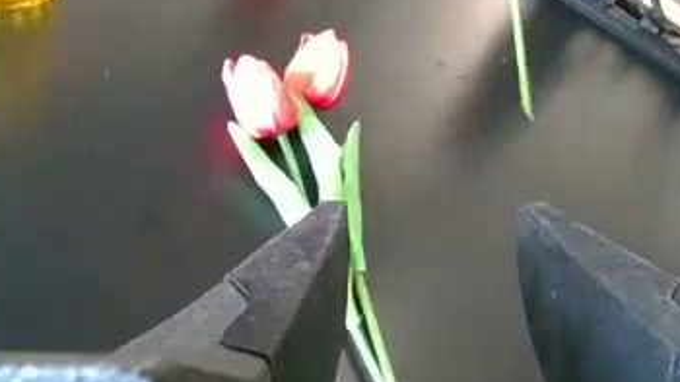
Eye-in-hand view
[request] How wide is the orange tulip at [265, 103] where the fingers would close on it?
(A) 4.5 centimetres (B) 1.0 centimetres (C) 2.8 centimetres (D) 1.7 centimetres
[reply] C
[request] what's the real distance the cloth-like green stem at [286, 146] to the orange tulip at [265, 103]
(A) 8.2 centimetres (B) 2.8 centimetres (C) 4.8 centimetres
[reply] B
